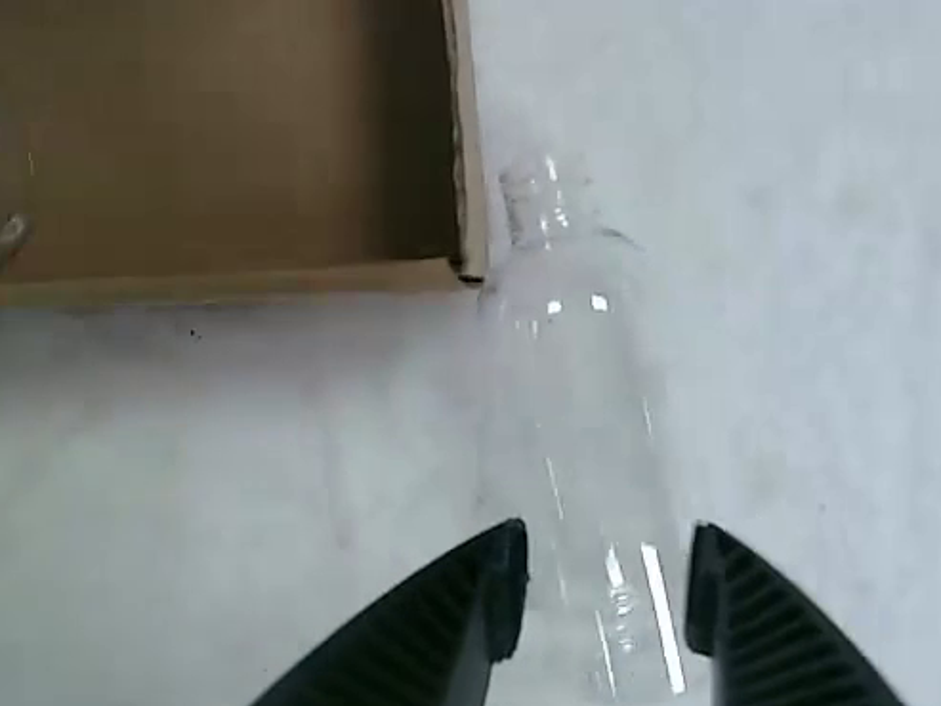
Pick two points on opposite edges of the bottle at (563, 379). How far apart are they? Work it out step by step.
Real span ≈ 14.3 cm
Edges: (532, 156), (608, 701)
Span in the image = √((608 - 532)² + (701 - 156)²) = 550 px
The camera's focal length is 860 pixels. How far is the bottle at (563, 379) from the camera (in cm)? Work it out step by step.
Depth = focal length × real span / span in the image = 860 × 14.3 / 550 = 22.4 cm
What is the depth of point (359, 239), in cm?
21.5
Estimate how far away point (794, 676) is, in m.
0.103
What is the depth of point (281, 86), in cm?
21.1
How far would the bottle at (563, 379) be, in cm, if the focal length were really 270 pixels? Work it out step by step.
Depth = focal length × real span / span in the image = 270 × 14.3 / 550 = 7.0 cm
